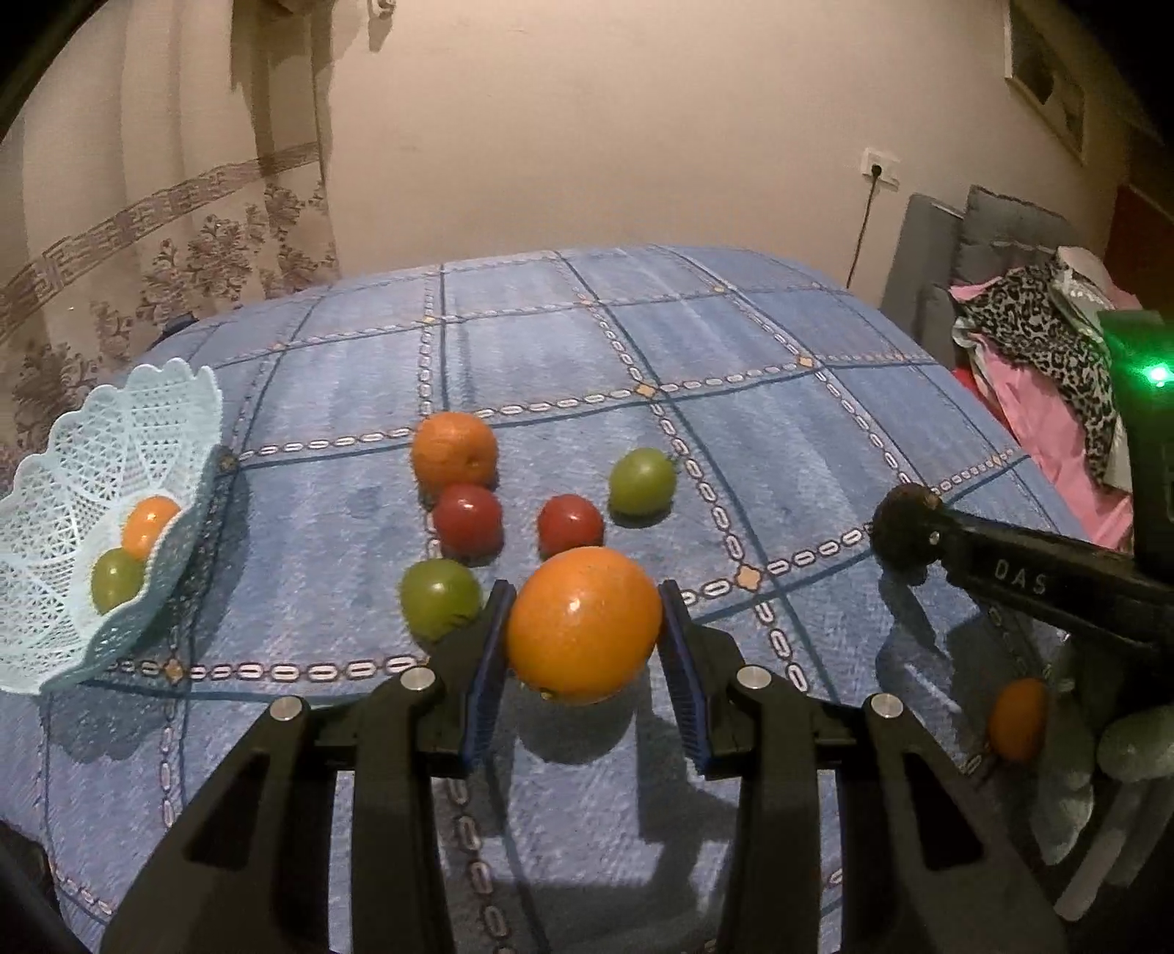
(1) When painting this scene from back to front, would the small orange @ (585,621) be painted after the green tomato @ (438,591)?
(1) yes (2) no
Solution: 1
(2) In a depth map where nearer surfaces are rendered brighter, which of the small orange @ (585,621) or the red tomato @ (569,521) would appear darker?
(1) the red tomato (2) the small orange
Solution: 1
